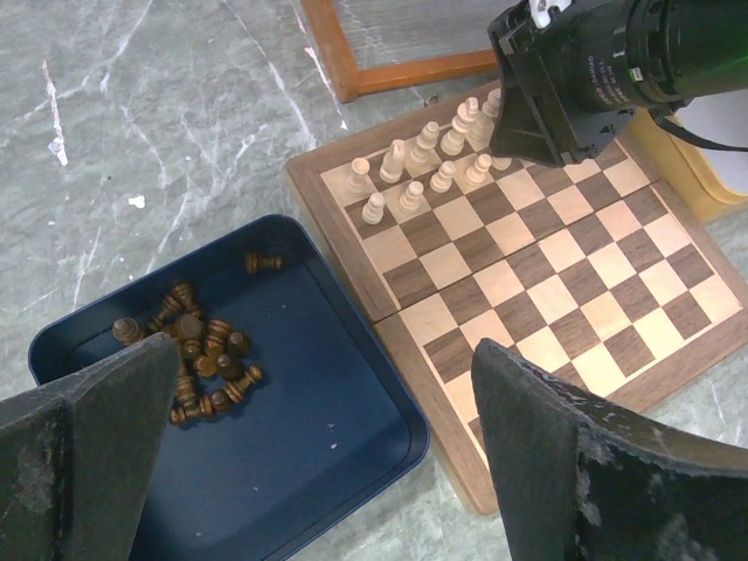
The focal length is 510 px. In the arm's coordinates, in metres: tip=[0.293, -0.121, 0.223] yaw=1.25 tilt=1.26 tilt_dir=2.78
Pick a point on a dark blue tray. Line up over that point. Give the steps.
Dark blue tray: pixel (267, 470)
Spot straight below the gripper: (295, 420)
Error right in the picture ≈ -0.018 m
Error up in the picture ≈ -0.032 m
Picture right, in the arm's axes = (cos(yaw), sin(yaw)) = (cos(1.25), sin(1.25)) = (0.315, 0.949)
Picture up, in the arm's axes = (-sin(yaw), cos(yaw)) = (-0.949, 0.315)
Move = error right * picture right + error up * picture up = -0.018 * (0.315, 0.949) + (-0.032) * (-0.949, 0.315) = (0.025, -0.027) m
New position = tip + move = (0.293, -0.121) + (0.025, -0.027) = (0.318, -0.148) m
Length of the move = sqrt(0.025^2 + (-0.027)^2) = 0.037 m
Lined up before the move (within 0.02 m)? 0.037 >= 0.02, so no
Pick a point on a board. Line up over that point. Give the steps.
Board: pixel (556, 262)
Spot straight below the gripper: (295, 420)
Error right in the picture ≈ 0.194 m
Error up in the picture ≈ 0.120 m
Picture right, in the arm's axes = (cos(yaw), sin(yaw)) = (cos(1.25), sin(1.25)) = (0.315, 0.949)
Picture up, in the arm's axes = (-sin(yaw), cos(yaw)) = (-0.949, 0.315)
Move = error right * picture right + error up * picture up = 0.194 * (0.315, 0.949) + 0.120 * (-0.949, 0.315) = (-0.053, 0.222) m
New position = tip + move = (0.293, -0.121) + (-0.053, 0.222) = (0.240, 0.101) m
Length of the move = sqrt((-0.053)^2 + 0.222^2) = 0.228 m
Lined up before the move (within 0.02 m)? 0.228 >= 0.02, so no
